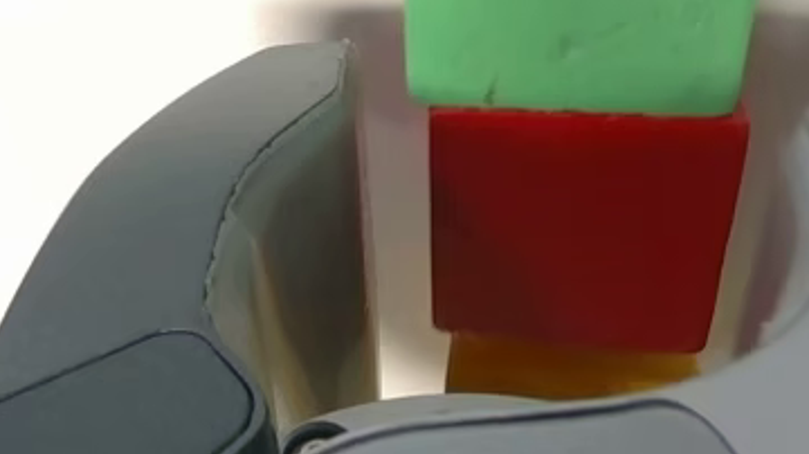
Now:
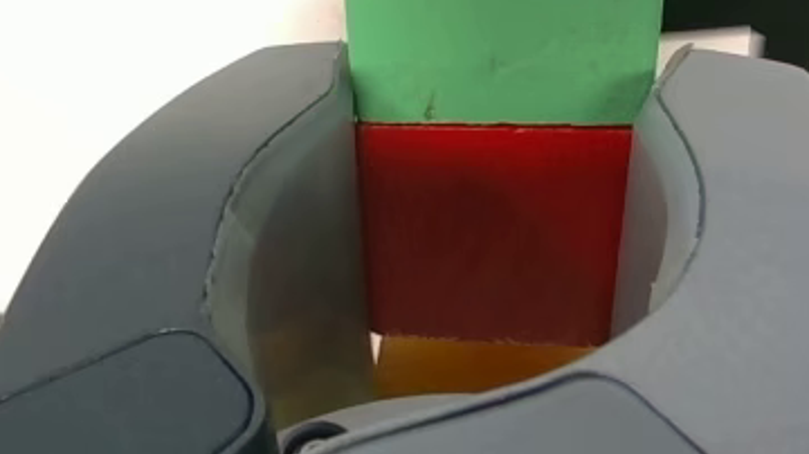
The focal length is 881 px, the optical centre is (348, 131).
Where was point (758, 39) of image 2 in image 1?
out of view
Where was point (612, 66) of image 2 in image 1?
moved
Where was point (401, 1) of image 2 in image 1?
moved
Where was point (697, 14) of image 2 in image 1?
out of view
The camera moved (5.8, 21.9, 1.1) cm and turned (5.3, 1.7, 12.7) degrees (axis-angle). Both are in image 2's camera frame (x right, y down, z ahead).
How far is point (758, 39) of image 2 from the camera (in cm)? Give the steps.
Same point in image 1: out of view, so can't triangulate
Estimated depth ≈ 24.0 cm
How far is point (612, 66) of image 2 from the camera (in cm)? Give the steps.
Same point in image 1: it moved, so can't triangulate
Estimated depth ≈ 10.5 cm
